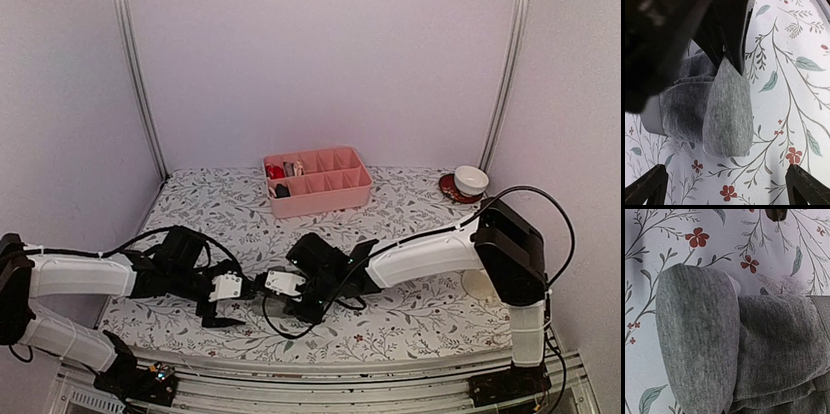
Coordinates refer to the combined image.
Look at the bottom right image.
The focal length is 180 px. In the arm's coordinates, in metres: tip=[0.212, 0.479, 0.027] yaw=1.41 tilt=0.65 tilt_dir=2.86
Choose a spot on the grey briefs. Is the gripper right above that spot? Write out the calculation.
Grey briefs: pixel (766, 347)
Spot straight below the gripper: (704, 413)
Offset right in the image ≈ 0.037 m
Offset up in the image ≈ 0.036 m
Image right, in the arm's axes = (cos(yaw), sin(yaw)) = (cos(1.41), sin(1.41)) = (0.160, 0.987)
Image up, in the arm's axes = (-sin(yaw), cos(yaw)) = (-0.987, 0.160)
Move = offset right * image right + offset up * image up = 0.037 * (0.160, 0.987) + 0.036 * (-0.987, 0.160) = (-0.030, 0.042) m
New position = tip + move = (0.212, 0.479) + (-0.030, 0.042) = (0.182, 0.521) m
Distance to move = sqrt((-0.030)^2 + 0.042^2) = 0.052 m
Lined up (within 0.02 m)? 0.052 >= 0.02, so no
